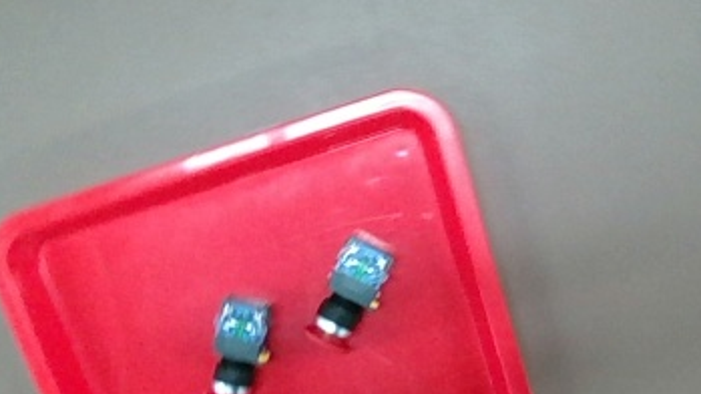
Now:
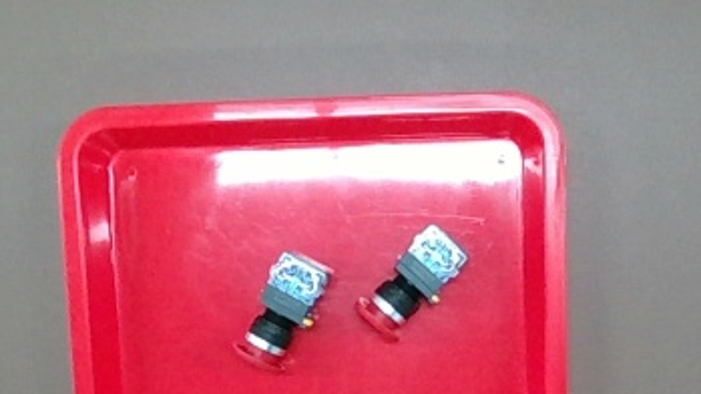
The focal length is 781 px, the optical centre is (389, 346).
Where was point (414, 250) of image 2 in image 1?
[341, 266]
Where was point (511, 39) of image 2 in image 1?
[378, 31]
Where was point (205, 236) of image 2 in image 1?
[148, 300]
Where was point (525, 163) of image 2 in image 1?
[425, 151]
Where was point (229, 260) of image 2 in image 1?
[177, 317]
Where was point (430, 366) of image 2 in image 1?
[390, 363]
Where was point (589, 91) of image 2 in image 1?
[468, 61]
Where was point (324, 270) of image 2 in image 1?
[265, 305]
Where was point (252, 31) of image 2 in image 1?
[129, 95]
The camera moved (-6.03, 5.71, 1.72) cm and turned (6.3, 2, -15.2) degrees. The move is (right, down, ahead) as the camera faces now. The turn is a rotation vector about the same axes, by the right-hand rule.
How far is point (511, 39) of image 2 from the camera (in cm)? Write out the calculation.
Match in image 1: (378, 31)
Lens distortion: small
Corrected for the turn = (378, 31) rotated by (-6.3, -2, 15.2) degrees = (421, 130)
Shift in y = 130 - 39 = 91 px
Pixels from centre = 130 - 346 = -216 px
Depth = (focal length * move down - pixels from centre * move ahead) / shift = (781 * 5.71 - (-216) * 1.72) / 91 = (4459.51 - (-371.52)) / 91 = 4831.03 / 91 = 53.1 cm
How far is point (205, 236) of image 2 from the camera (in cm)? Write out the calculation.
Match in image 1: (148, 300)
Lens distortion: small
Corrected for the turn = (148, 300) rotated by (-6.3, -2, 15.2) degrees = (129, 319)
Shift in y = 319 - 236 = 83 px
Pixels from centre = 319 - 346 = -27 px
Depth = (focal length * move down - pixels from centre * move ahead) / shift = (781 * 5.71 - (-27) * 1.72) / 83 = (4459.51 - (-46.44)) / 83 = 4505.95 / 83 = 54.3 cm
